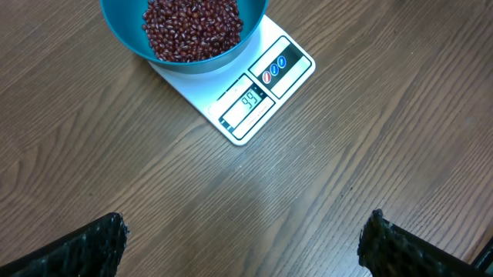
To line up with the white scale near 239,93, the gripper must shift left.
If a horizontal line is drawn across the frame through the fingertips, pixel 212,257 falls below it.
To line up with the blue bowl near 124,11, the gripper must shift left.
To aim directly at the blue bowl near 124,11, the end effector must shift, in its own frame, up.
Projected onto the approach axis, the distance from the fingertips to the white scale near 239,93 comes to 9 in.
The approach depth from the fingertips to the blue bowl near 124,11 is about 9 in.
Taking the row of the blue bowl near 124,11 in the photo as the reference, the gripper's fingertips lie below it.
